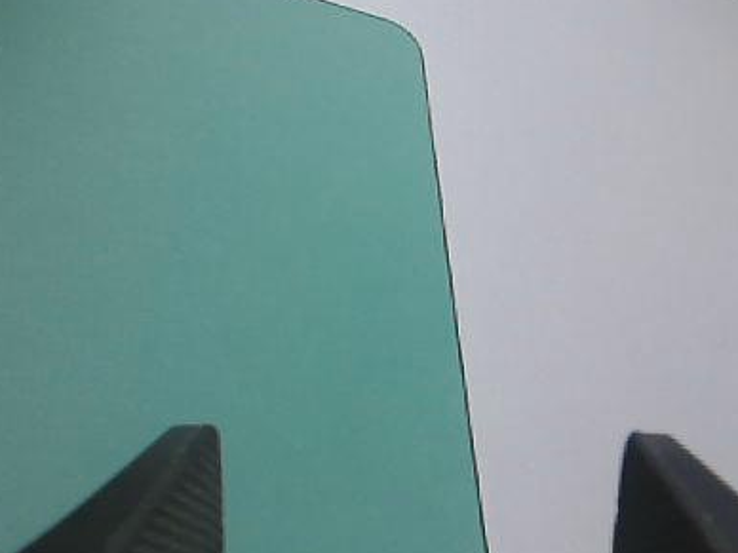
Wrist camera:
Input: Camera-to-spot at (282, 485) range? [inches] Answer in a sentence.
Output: The spot at (282, 485) appears at a camera distance of 20.3 inches.
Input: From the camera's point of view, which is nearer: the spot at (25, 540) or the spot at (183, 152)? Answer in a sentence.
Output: Of the spot at (25, 540) and the spot at (183, 152), nearest the camera position is the spot at (25, 540).
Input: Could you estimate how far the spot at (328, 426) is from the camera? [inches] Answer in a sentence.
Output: The spot at (328, 426) appears at a camera distance of 21.5 inches.
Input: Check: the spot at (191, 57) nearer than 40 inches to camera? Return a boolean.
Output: true
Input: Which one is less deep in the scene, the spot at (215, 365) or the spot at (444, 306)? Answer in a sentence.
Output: Of the spot at (444, 306) and the spot at (215, 365), the one nearer the lens is the spot at (215, 365).
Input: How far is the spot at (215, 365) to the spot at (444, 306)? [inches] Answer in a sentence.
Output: Between the spot at (215, 365) and the spot at (444, 306), the distance is 6.7 inches.
